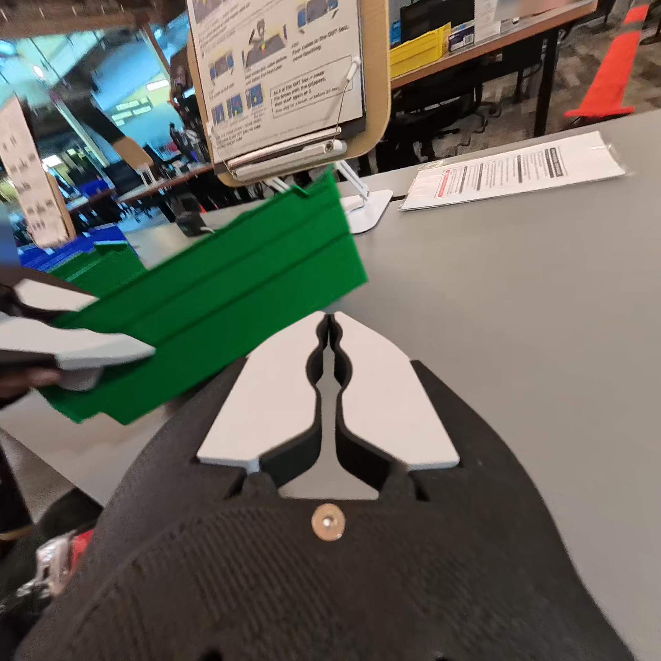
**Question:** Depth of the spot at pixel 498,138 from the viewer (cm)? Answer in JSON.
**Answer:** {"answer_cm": 247.3}

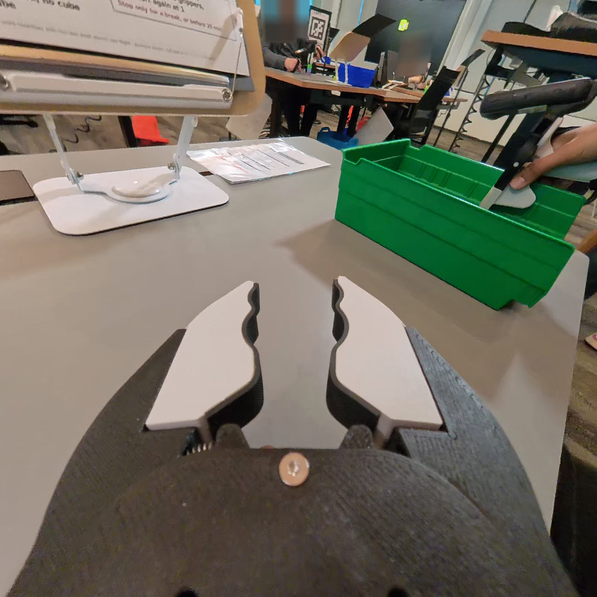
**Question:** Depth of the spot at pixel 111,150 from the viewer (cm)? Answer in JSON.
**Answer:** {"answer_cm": 47.8}

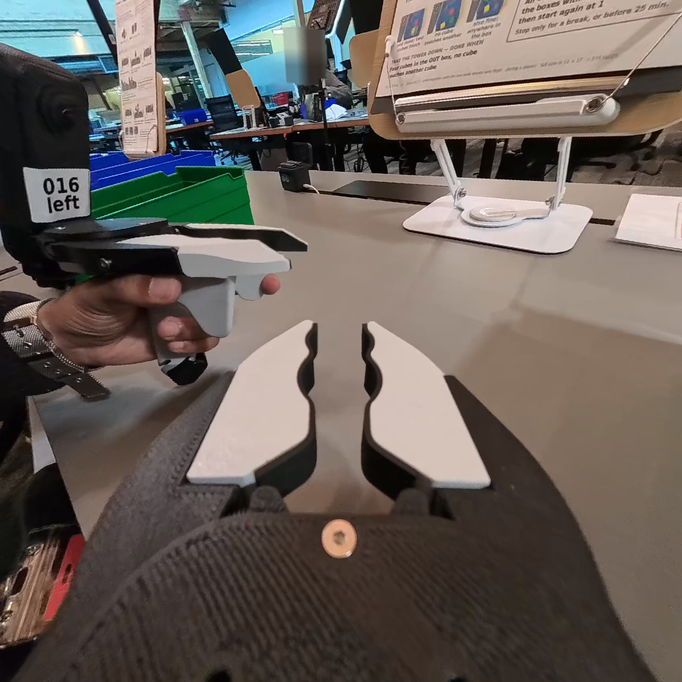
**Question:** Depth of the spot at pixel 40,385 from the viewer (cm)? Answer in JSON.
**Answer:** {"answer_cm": 22.3}

